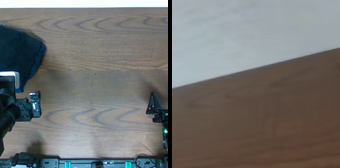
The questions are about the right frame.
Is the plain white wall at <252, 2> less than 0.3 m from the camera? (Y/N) N
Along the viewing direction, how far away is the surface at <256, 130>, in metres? 0.429 m from the camera.
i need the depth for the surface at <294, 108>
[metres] 0.442 m from the camera.
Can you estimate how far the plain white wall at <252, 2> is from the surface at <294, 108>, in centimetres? Somewhere around 25.4 cm.
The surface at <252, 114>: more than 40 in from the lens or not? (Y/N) N
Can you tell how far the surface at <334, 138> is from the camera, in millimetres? Around 345 mm.
